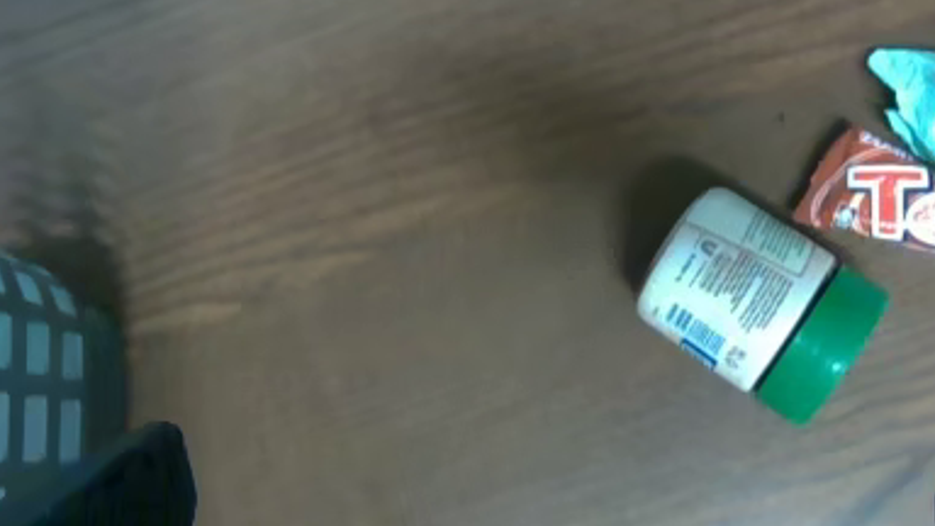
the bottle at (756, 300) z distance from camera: 30 cm
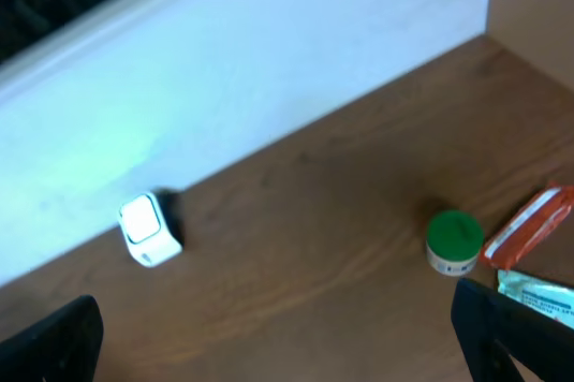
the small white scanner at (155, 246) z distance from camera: 65 cm
